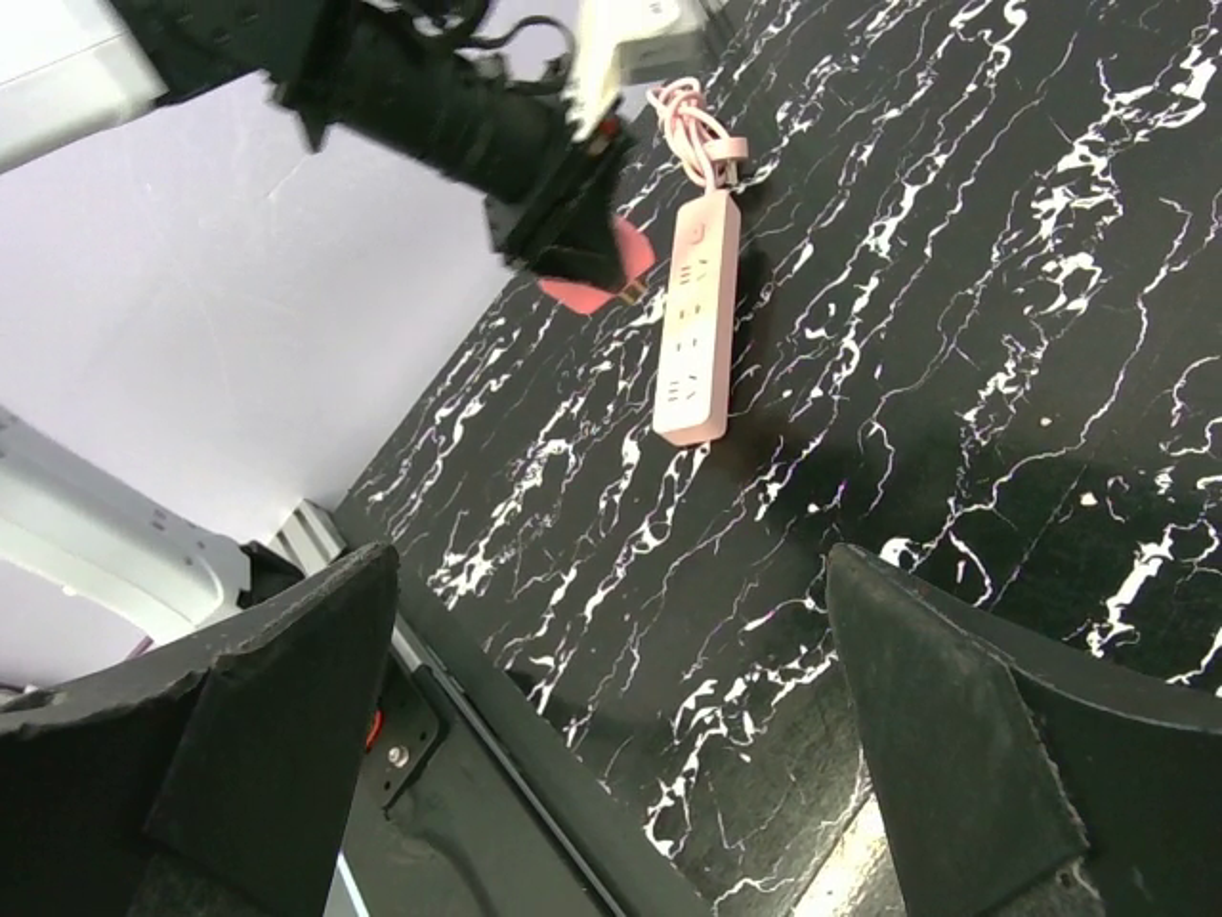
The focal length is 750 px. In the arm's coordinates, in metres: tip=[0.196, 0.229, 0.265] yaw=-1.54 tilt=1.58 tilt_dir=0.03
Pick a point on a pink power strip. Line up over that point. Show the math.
Pink power strip: at (697, 323)
Spot straight below the gripper: (965, 836)
Offset right in the image ≈ -0.070 m
Offset up in the image ≈ 0.327 m
Image right, in the arm's axes = (cos(yaw), sin(yaw)) = (cos(-1.54), sin(-1.54)) = (0.031, -1.000)
Image up, in the arm's axes = (-sin(yaw), cos(yaw)) = (1.000, 0.031)
Move = offset right · image right + offset up · image up = -0.070 · (0.031, -1.000) + 0.327 · (1.000, 0.031) = (0.325, 0.080) m
New position = tip + move = (0.196, 0.229) + (0.325, 0.080) = (0.521, 0.309) m
Distance to move = √(0.325² + 0.080²) = 0.335 m
Lined up before moving (within 0.02 m)? 0.335 ≥ 0.02, so no
